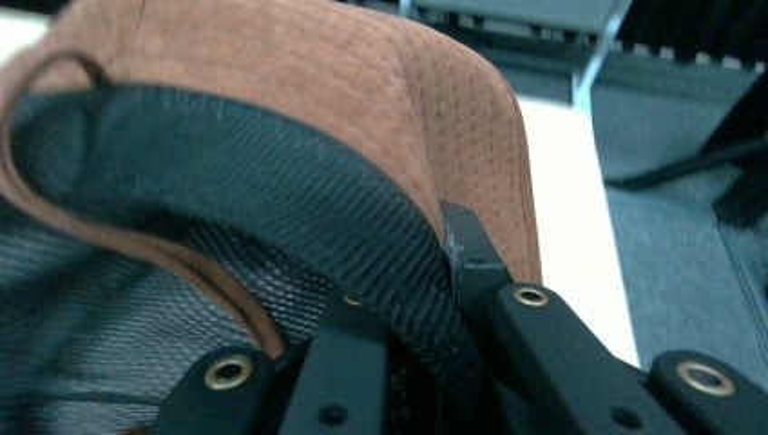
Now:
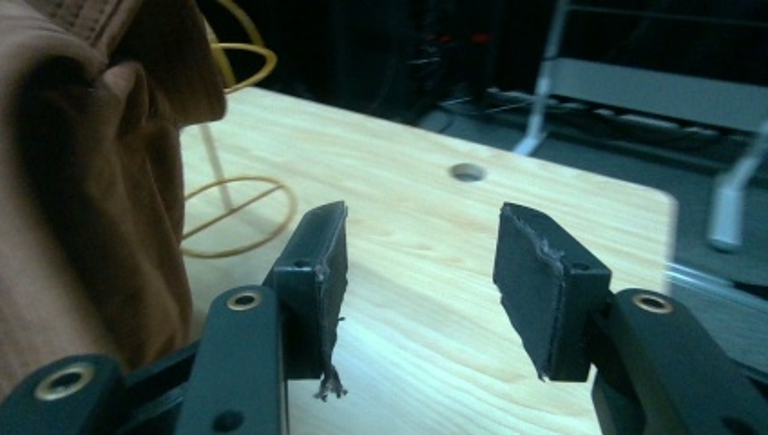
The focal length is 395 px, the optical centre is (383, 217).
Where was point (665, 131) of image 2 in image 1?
[522, 38]
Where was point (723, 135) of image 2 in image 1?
[570, 39]
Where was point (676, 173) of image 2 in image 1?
[537, 79]
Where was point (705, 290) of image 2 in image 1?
hidden
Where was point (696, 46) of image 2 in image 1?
out of view
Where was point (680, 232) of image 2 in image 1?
hidden
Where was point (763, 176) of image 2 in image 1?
[603, 75]
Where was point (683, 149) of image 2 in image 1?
[539, 55]
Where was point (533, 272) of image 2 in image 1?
on the gripper
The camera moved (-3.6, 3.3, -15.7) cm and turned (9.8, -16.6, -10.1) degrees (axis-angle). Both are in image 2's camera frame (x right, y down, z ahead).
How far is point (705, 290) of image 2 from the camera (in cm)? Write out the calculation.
In image 1: hidden, so can't triangulate
Depth ≈ 114.5 cm
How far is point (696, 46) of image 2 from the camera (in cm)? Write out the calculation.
In image 1: out of view, so can't triangulate
Depth ≈ 161.0 cm
